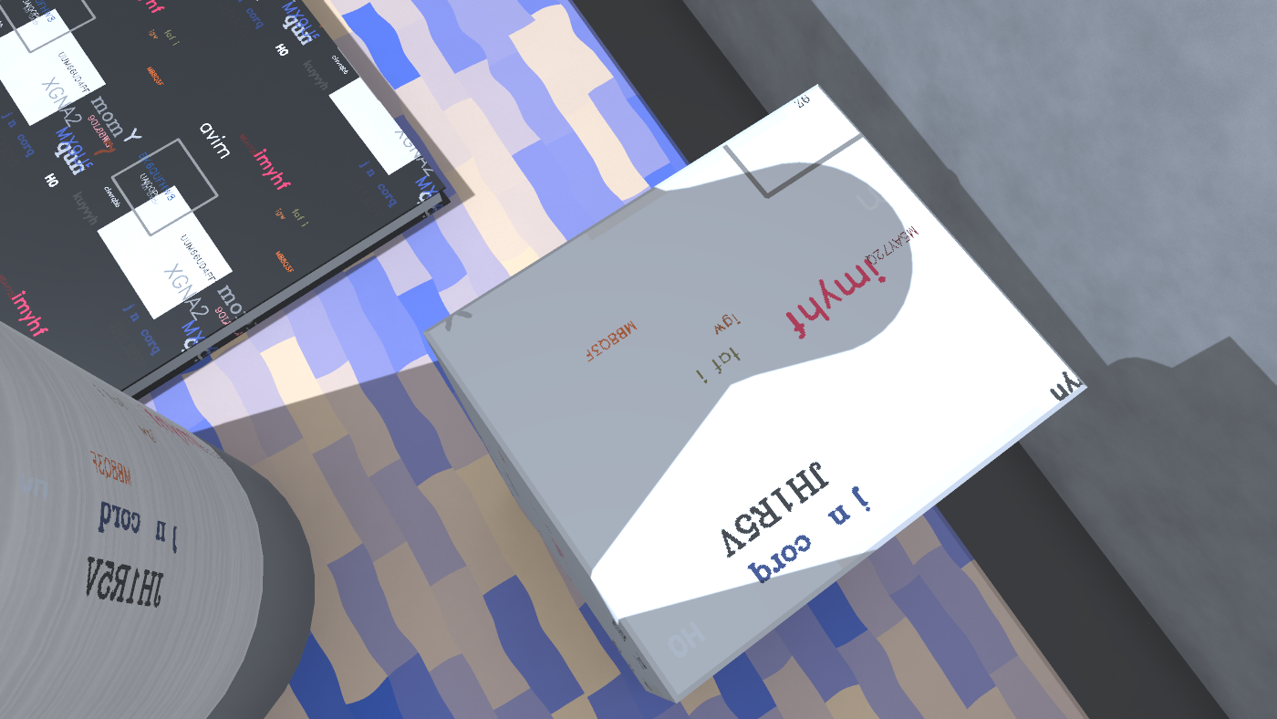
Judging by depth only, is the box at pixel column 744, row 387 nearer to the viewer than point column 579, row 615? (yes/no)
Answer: yes
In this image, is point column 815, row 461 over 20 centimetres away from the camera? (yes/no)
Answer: no
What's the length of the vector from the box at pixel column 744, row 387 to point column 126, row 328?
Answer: My estimate is 20.3 centimetres.
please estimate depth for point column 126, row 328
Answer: I'd estimate 26.7 centimetres.
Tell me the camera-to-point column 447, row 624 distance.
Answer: Its depth is about 25.3 centimetres.
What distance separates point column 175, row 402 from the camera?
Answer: Roughly 27.1 centimetres from the viewpoint.
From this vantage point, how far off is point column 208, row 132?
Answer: Close to 28.7 centimetres.
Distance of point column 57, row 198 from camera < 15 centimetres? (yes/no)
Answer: no
